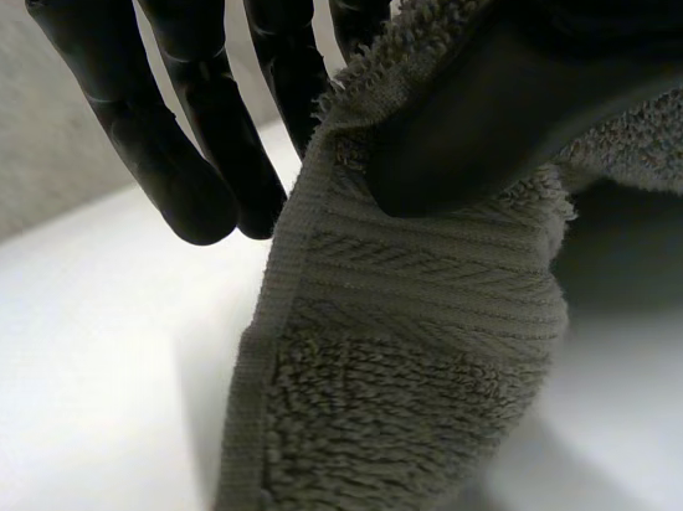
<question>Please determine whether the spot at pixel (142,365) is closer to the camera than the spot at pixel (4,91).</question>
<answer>yes</answer>
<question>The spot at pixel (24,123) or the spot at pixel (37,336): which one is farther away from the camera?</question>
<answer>the spot at pixel (24,123)</answer>
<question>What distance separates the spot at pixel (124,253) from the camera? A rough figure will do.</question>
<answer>around 40 centimetres</answer>
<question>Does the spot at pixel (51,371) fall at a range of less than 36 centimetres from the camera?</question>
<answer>yes</answer>
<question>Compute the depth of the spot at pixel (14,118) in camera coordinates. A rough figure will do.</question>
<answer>around 58 centimetres</answer>
